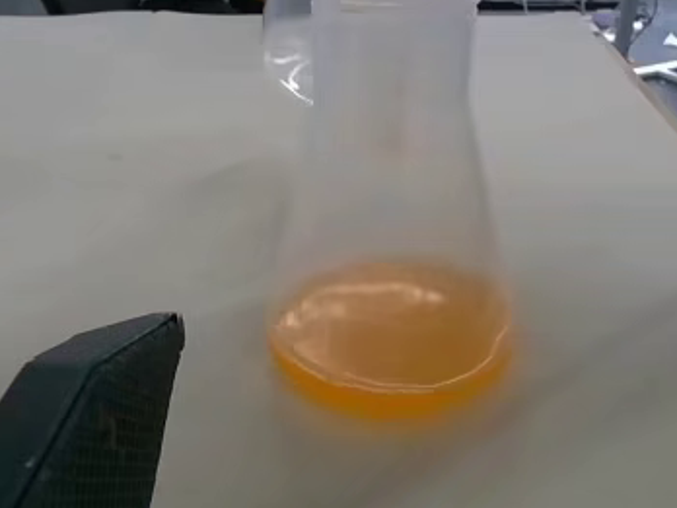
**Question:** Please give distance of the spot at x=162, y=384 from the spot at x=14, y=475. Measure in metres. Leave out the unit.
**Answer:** 0.031

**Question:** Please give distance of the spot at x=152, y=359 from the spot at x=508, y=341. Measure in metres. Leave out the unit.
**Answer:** 0.198

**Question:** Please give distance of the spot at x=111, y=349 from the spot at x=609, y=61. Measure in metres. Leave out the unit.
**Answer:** 0.567

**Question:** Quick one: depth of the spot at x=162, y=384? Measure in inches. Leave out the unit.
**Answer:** 3.7

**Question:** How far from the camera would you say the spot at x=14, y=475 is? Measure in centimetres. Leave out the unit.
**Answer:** 6.2

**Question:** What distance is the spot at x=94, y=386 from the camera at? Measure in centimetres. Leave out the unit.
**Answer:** 7.4

